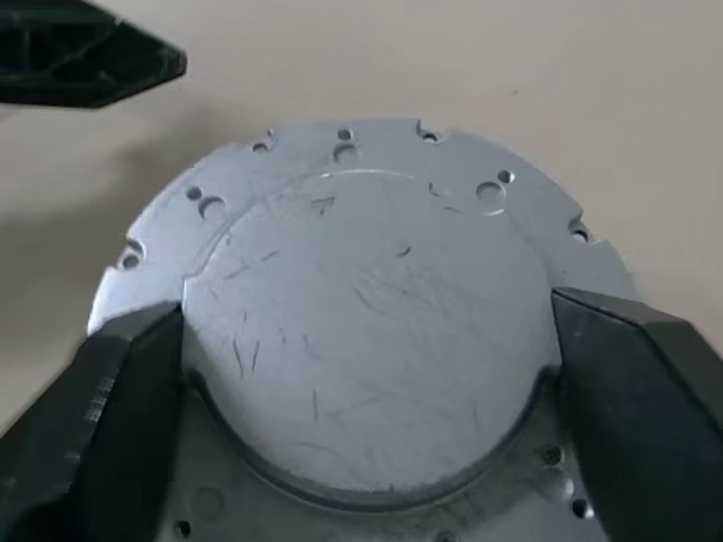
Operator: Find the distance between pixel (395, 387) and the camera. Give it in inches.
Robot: 3.6 in
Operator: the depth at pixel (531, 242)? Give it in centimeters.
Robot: 10.6 cm
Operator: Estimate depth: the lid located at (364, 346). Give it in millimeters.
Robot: 92 mm
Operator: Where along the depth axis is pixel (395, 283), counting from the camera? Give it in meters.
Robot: 0.096 m
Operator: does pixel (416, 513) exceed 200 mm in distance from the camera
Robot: no
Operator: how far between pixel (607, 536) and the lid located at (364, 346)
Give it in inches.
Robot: 1.5 in
